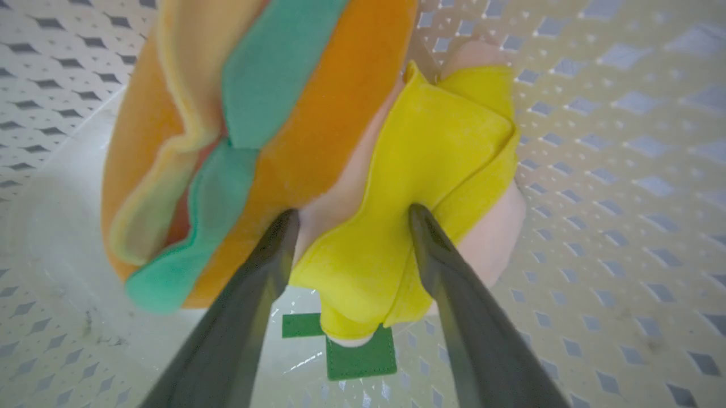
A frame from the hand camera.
Give the depth of the point at 79,276 relative to the camera.
0.161 m
Give the depth of the point at 53,196 relative to the camera.
0.145 m
Give the depth of the point at 80,228 relative to the camera.
0.154 m
Give the depth of the point at 62,188 relative to the camera.
0.145 m
Give the depth of the point at 73,78 relative to the camera.
0.114 m
Give the depth of the point at 68,200 relative to the camera.
0.148 m
The point at 67,58 — depth?
0.105 m
